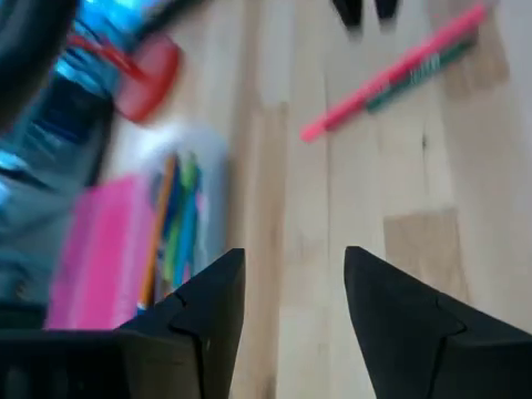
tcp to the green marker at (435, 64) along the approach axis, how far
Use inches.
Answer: 7.2 inches
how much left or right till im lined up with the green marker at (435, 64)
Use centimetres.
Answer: 11.4 centimetres right
